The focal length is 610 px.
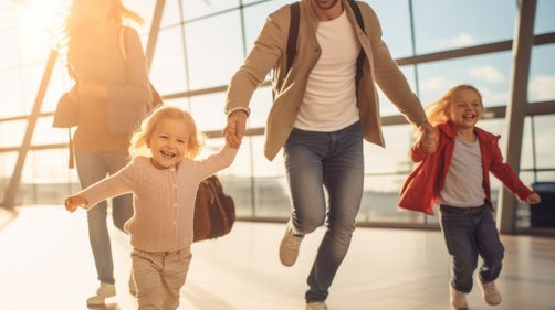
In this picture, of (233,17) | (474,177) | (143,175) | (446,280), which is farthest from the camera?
(233,17)

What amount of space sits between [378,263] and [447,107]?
238 cm

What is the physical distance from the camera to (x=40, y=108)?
52.0 feet

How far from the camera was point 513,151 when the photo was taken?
7.93 m

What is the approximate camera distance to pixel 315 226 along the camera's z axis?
2.90m

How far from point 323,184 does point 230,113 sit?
2.48 feet

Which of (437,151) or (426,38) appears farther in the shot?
(426,38)

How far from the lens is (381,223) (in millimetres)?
9518

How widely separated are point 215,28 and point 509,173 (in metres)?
9.21

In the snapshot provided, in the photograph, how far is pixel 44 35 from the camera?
16.2 meters

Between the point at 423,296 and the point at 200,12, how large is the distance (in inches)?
372

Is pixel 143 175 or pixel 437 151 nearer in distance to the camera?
pixel 143 175

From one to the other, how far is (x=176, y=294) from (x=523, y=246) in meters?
5.27

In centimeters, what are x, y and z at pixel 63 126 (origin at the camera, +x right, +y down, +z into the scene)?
(-124, -17, 350)

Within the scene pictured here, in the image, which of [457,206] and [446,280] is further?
[446,280]

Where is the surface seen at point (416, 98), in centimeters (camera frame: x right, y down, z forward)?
(68, -28, 304)

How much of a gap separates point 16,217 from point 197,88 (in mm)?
4906

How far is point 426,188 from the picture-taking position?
3.29m

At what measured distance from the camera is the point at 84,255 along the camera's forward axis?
20.0ft

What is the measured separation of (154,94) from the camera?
374 cm

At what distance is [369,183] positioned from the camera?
402 inches

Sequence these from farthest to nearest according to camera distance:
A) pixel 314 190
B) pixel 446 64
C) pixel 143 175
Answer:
pixel 446 64
pixel 314 190
pixel 143 175

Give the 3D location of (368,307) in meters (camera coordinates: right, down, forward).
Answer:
(0.51, 0.85, 3.43)
